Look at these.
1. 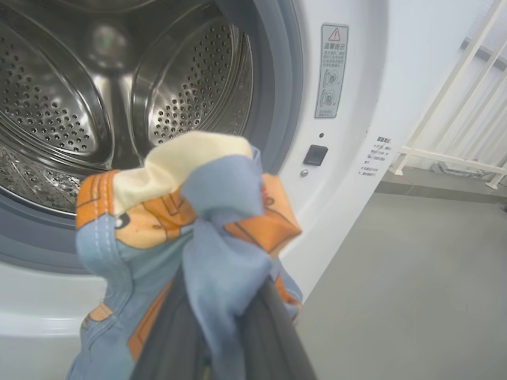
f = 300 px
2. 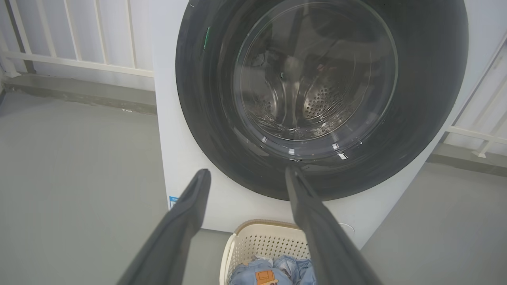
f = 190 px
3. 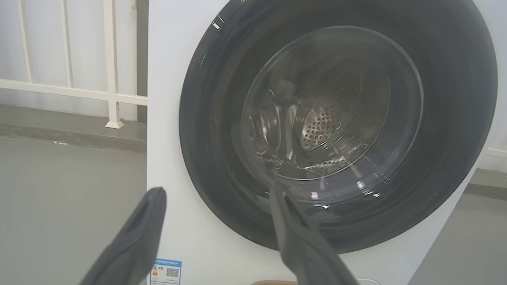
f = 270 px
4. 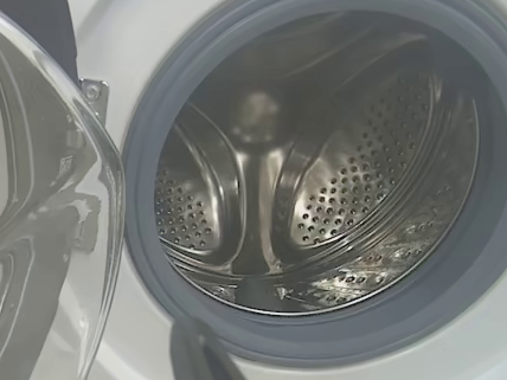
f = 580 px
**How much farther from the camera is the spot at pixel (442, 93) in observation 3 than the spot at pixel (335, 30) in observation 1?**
18.1 cm

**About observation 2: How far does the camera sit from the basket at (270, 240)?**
roughly 48.2 cm

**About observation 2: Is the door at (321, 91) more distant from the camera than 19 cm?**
yes

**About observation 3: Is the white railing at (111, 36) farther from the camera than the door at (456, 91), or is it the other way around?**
the white railing

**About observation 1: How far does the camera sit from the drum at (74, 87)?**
roughly 44.8 cm

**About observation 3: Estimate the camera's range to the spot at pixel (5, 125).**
roughly 101.7 cm

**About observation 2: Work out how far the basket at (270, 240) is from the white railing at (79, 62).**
roughly 138.1 cm

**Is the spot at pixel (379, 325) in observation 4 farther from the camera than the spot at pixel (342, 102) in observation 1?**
yes

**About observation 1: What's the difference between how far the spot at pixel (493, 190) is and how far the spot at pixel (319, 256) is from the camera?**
roughly 130.8 cm

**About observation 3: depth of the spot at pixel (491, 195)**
roughly 133.1 cm

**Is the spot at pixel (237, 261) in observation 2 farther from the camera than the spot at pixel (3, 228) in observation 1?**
yes

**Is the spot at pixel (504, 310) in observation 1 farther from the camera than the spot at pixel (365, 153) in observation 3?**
yes

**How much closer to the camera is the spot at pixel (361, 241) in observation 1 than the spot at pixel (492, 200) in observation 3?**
27.0 cm

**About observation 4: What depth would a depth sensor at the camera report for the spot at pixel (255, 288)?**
roughly 53.0 cm

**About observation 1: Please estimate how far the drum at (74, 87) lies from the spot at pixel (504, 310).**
roughly 130.4 cm

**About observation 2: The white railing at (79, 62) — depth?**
roughly 108.1 cm

